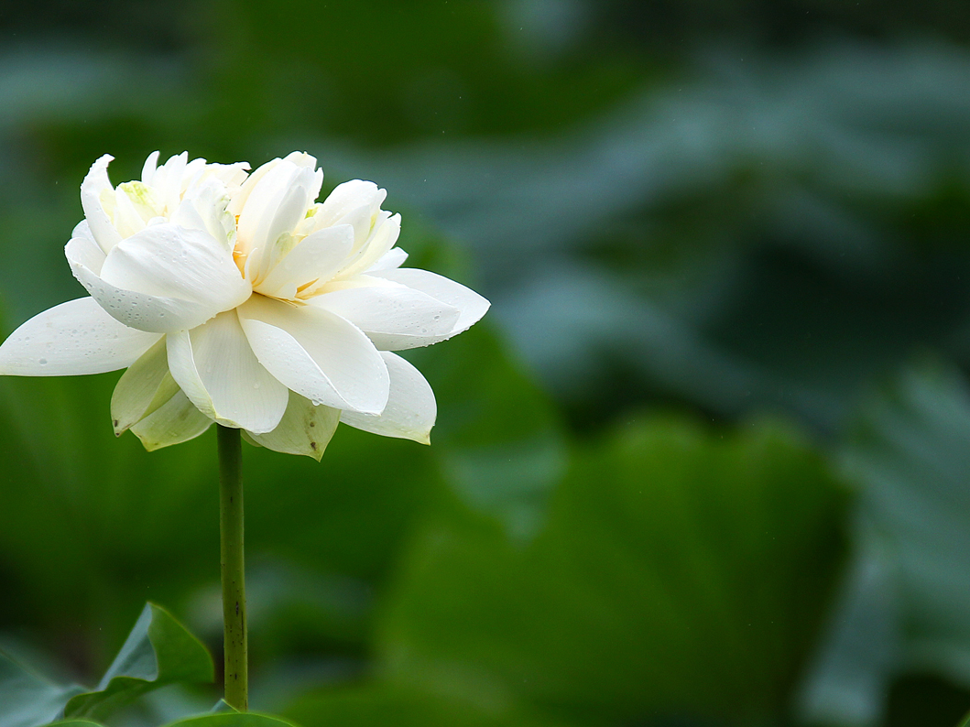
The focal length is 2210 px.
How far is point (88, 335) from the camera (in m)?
0.92
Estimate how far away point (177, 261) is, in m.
0.88
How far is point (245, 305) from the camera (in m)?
0.91
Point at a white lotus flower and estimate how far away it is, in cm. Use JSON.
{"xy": [245, 307], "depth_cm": 91.3}
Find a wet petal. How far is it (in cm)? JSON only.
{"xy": [70, 343], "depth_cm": 92.1}
